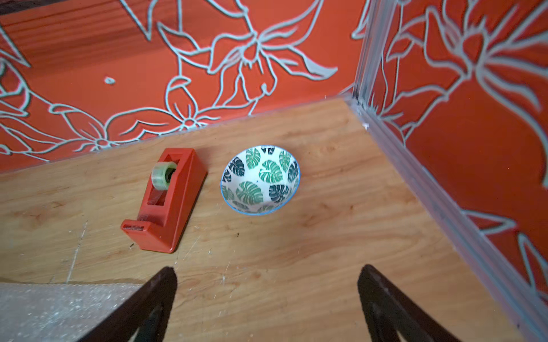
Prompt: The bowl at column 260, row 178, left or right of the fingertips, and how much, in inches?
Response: 0.7 inches to the left

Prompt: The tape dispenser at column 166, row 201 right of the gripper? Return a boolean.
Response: false

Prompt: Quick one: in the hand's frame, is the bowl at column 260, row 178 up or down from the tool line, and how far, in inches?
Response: 3.3 inches down

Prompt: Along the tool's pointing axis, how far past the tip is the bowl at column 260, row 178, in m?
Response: roughly 0.240 metres

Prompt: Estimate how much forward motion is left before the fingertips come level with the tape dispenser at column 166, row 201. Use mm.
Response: roughly 178 millimetres

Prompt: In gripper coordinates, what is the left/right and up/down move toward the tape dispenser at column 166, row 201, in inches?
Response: 6.3 inches to the left / 3.4 inches down

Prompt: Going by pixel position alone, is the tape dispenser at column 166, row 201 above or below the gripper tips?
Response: above

